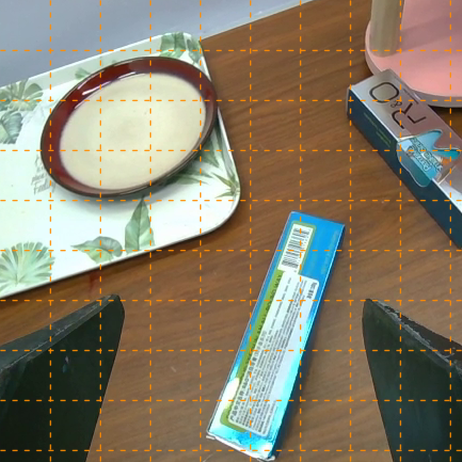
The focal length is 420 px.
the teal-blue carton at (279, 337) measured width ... 4.8 cm.
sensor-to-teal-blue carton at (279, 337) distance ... 31.1 cm.
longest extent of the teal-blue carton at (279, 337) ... 18.6 cm.
